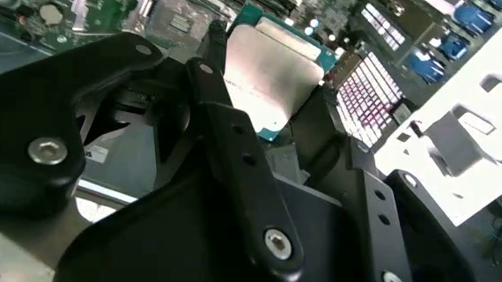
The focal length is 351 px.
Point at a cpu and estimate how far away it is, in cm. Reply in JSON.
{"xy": [270, 74], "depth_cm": 14.7}
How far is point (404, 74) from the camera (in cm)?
25.6
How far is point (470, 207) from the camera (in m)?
0.539
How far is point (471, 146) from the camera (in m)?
0.299
